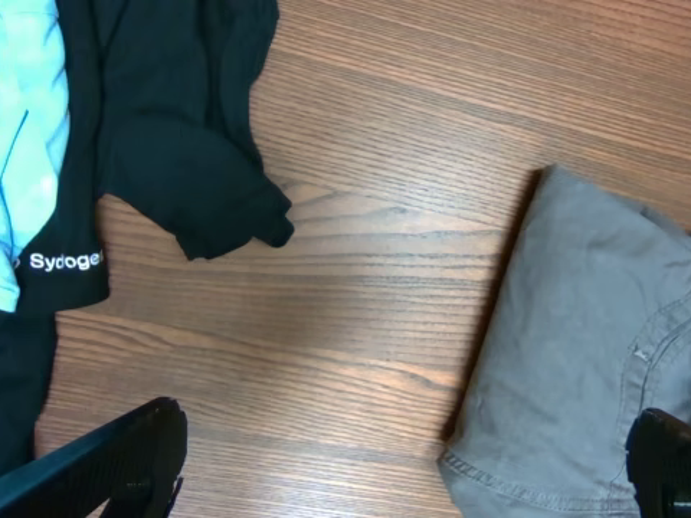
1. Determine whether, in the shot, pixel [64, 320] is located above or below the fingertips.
above
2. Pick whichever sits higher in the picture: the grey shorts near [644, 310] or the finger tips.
the grey shorts near [644, 310]
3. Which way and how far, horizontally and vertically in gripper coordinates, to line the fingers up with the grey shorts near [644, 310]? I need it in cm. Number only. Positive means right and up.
18.2, -12.2
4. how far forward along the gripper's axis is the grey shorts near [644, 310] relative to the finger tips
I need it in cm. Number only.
23.9
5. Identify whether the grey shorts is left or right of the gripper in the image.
right
